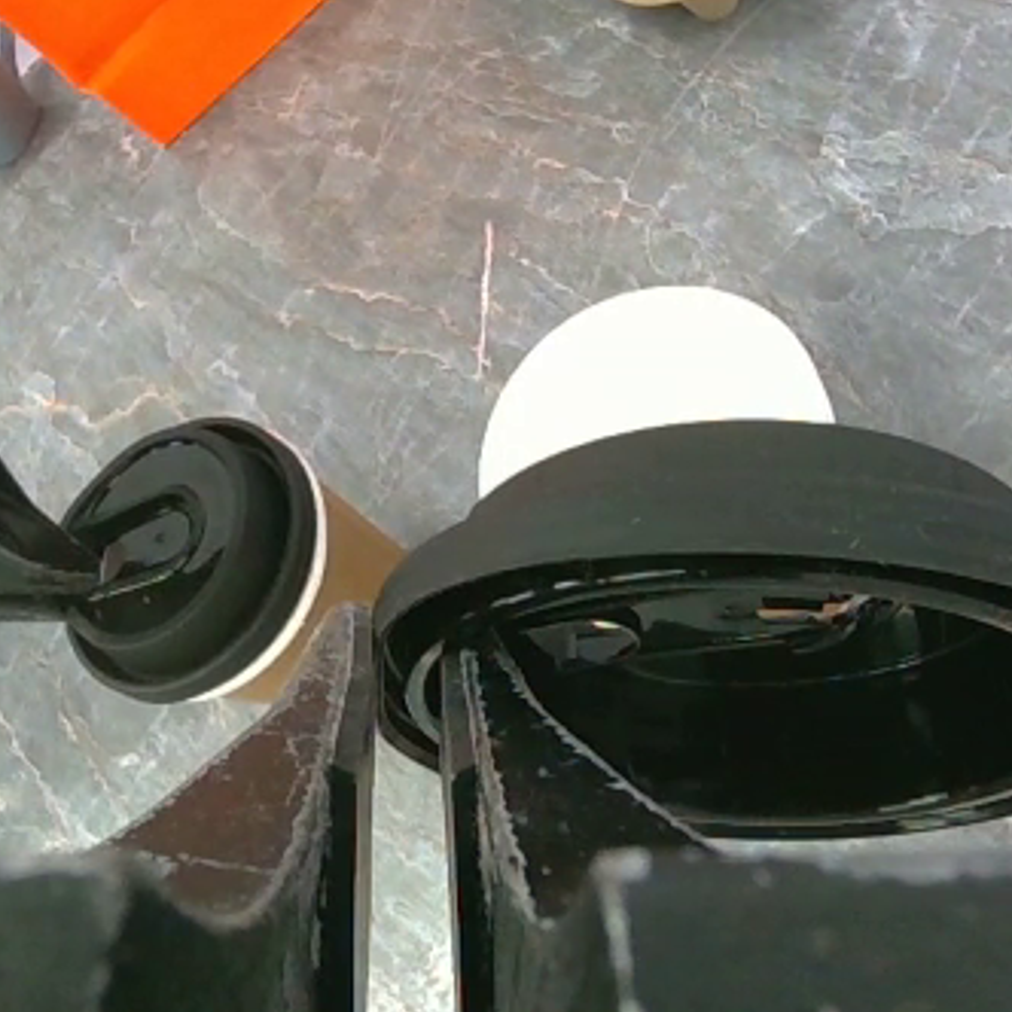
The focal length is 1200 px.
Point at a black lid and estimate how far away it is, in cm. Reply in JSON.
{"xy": [205, 510], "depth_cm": 34.6}
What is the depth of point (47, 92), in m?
0.680
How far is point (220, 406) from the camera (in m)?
0.520
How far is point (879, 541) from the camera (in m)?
0.103
